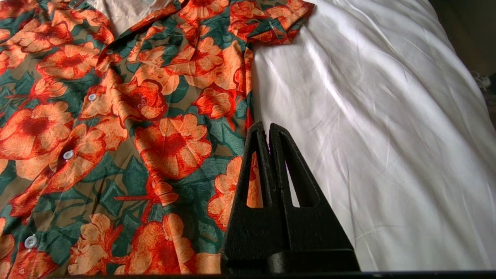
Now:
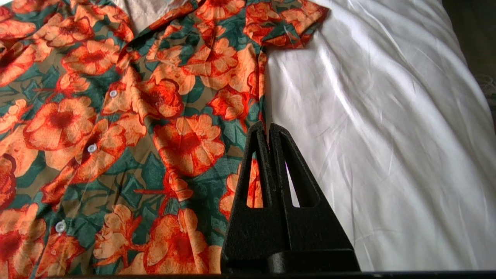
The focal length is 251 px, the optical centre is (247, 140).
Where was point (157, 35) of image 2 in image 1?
[139, 37]
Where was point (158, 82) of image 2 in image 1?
[140, 83]
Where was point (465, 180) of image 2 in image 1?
[467, 168]
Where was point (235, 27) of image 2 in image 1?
[219, 26]
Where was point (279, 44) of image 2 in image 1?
[265, 40]
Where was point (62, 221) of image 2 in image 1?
[33, 236]
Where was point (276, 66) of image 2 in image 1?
[263, 62]
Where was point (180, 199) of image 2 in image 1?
[164, 203]
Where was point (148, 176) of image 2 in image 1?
[129, 181]
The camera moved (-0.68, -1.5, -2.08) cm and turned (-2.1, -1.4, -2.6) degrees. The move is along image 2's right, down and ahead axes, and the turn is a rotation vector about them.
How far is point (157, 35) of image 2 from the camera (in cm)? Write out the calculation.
Match in image 1: (139, 37)
Lens distortion: small
With the camera's turn undone = (139, 37) rotated by (2.1, 1.4, 2.6) degrees = (150, 22)
Parallax in y = 22 - 35 = -13 px
Pixels from centre = 22 - 140 = -118 px
Depth = (focal length · move down - pixels from centre · move ahead) / parallax = (251 · (-1.5) - (-118) · (-2.08)) / (-13) = (-376.5 - 245.44) / (-13) = -621.94 / (-13) = 47.8 cm
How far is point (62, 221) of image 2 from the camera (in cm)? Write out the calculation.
Match in image 1: (33, 236)
Lens distortion: small
With the camera's turn undone = (33, 236) rotated by (2.1, 1.4, 2.6) degrees = (42, 214)
Parallax in x = 42 - 62 = -20 px
Pixels from centre = 42 - 247 = -205 px
Depth = (focal length · move right - pixels from centre · move ahead) / parallax = (251 · (-0.68) - (-205) · (-2.08)) / (-20) = (-170.68 - 426.4) / (-20) = -597.08 / (-20) = 29.9 cm
